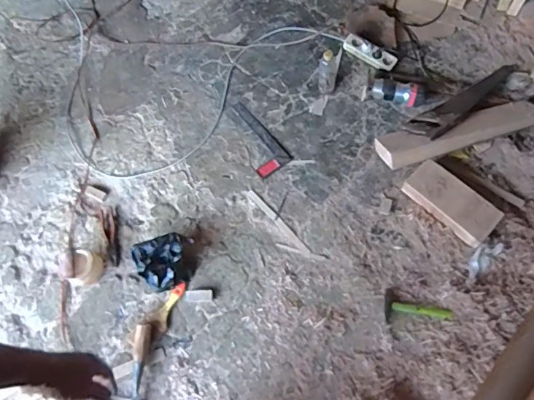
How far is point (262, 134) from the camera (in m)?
1.52
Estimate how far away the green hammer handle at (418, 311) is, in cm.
121.4
